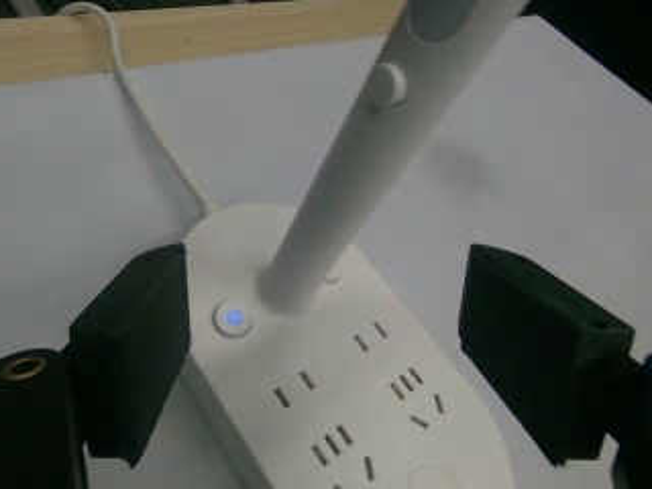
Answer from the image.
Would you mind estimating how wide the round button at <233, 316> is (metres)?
My estimate is 0.014 m.

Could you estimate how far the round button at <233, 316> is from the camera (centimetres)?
17.6 cm.

